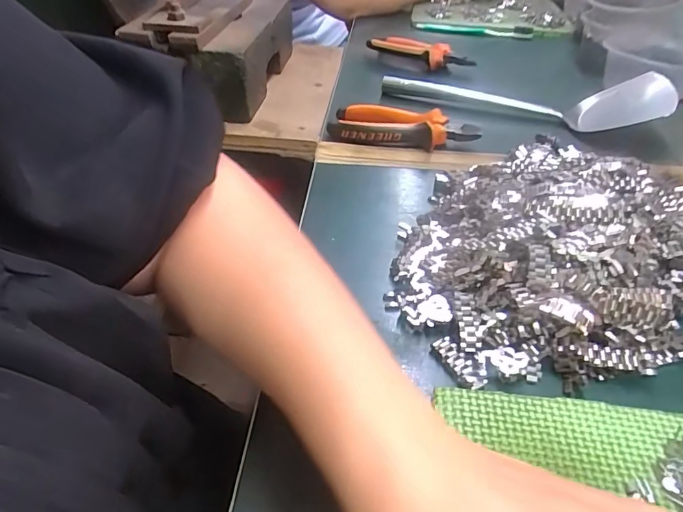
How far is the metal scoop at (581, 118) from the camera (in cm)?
54.0
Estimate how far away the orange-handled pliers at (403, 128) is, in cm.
48.3
